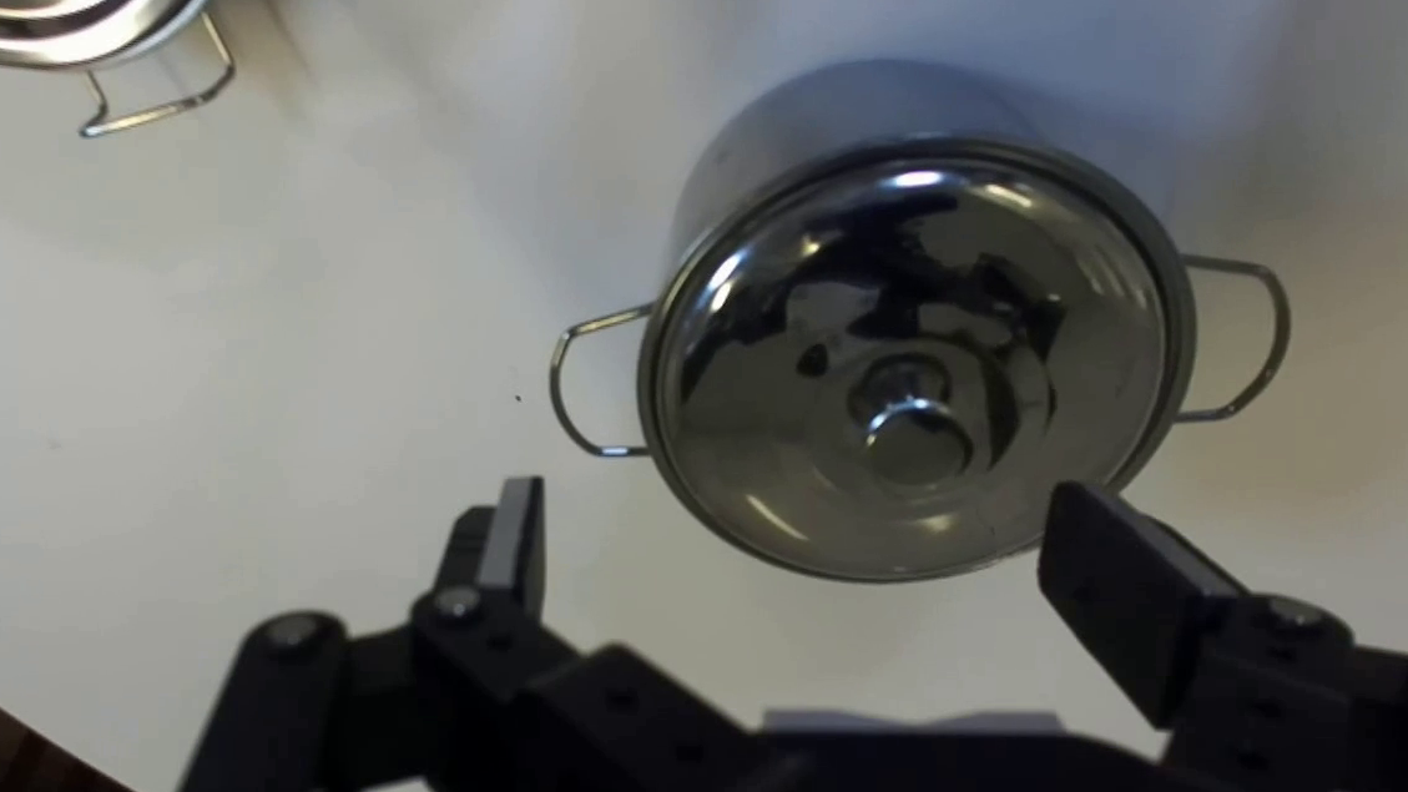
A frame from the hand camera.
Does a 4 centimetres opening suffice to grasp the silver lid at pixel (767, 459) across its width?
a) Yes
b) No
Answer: b)
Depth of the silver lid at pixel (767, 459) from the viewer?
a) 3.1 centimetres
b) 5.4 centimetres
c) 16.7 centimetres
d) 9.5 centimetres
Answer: c)
